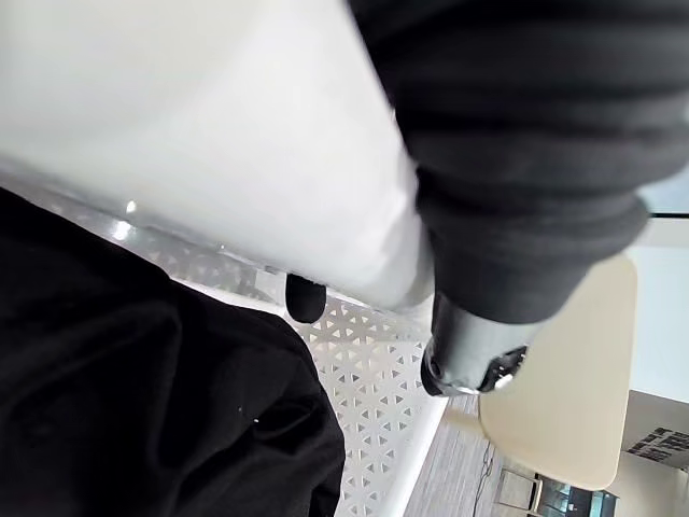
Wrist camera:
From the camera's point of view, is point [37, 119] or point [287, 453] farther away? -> Point [287, 453] is further away.
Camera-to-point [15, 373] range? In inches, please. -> Approximately 3.1 inches.
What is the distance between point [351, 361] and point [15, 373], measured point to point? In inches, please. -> Straight line: 7.6 inches.
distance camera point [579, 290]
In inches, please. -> Looks like 21.0 inches.
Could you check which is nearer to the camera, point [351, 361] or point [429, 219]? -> Point [429, 219] is nearer.
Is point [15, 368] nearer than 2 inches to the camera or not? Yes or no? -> No.
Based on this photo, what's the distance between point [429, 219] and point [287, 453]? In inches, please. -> roughly 4.8 inches
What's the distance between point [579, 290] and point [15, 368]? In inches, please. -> It comes to 25.4 inches.
